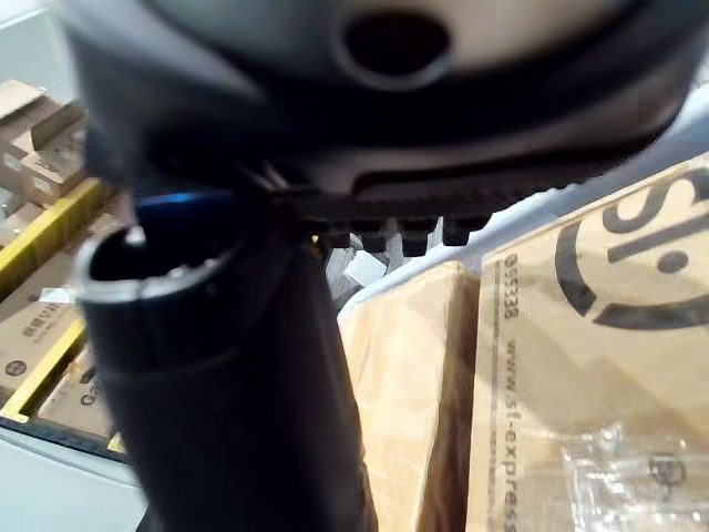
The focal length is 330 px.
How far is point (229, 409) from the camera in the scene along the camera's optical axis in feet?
0.162

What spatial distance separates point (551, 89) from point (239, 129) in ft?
0.140

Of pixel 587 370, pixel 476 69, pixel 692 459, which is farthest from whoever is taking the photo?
pixel 587 370

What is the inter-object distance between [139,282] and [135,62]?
0.028m

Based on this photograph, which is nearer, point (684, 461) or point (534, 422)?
point (684, 461)

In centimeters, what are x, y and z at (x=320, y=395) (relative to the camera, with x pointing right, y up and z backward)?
(-0.7, -2.3, -6.1)

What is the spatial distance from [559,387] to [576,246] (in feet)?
0.215

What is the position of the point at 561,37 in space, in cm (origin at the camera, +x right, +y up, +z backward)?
(2.5, 2.9, -4.1)

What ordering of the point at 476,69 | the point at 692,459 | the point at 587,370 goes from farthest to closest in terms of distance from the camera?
the point at 587,370 > the point at 692,459 > the point at 476,69

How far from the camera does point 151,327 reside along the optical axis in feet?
0.140

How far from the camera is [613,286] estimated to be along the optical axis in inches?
5.17

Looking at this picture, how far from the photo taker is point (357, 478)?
0.072 metres

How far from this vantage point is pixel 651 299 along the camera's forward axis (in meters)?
0.118

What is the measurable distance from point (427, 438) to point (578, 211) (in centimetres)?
13.3

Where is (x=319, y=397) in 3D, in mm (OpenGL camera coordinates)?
(-8, -23, -61)

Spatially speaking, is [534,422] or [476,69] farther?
[534,422]

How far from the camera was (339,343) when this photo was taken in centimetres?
6.9

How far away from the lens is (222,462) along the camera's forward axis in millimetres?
51

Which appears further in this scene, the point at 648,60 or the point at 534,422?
the point at 534,422

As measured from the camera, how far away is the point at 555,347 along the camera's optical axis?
137mm

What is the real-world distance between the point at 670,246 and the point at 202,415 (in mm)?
159

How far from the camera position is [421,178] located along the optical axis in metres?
0.054

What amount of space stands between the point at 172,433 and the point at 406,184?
0.051 metres
